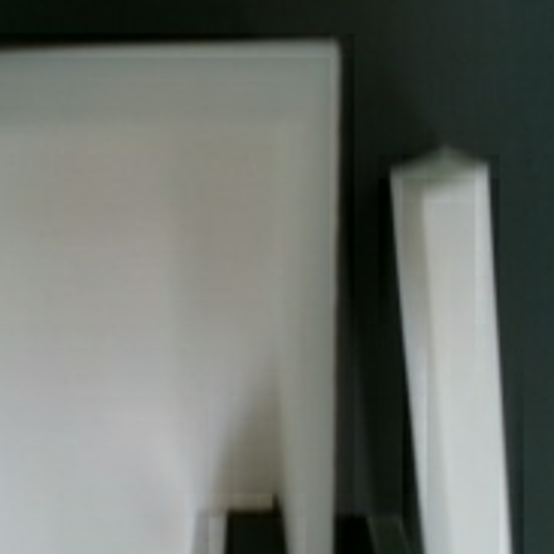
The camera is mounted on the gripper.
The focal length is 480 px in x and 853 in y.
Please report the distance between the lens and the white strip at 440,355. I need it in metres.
0.157 metres
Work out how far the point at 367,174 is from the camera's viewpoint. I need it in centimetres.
17.6 centimetres
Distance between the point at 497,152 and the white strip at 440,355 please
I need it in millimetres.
54 millimetres
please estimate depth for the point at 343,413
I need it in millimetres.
188 millimetres
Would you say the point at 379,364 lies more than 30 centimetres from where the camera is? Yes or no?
No
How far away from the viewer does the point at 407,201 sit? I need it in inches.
6.5 inches
